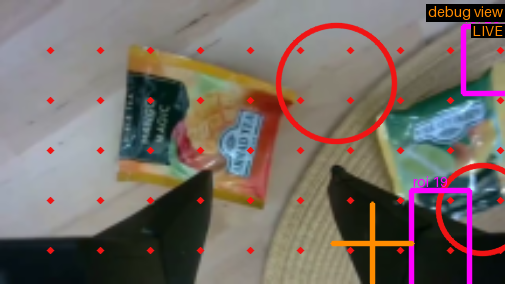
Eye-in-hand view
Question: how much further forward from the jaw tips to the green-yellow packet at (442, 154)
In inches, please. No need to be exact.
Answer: Still 1 in.

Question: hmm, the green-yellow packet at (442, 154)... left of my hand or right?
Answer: It's right for the green-yellow packet at (442, 154).

